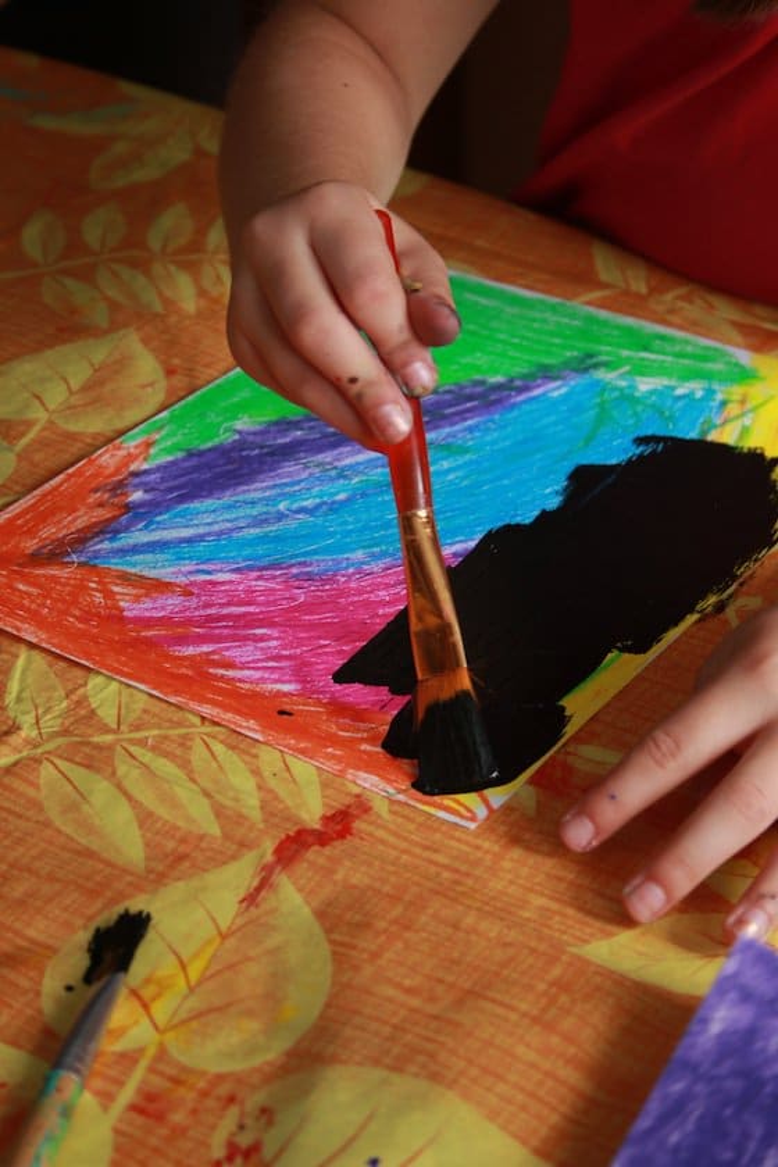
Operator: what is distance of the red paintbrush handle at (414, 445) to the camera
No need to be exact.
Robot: 53 cm
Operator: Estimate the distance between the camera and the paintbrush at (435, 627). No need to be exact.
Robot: 53 cm
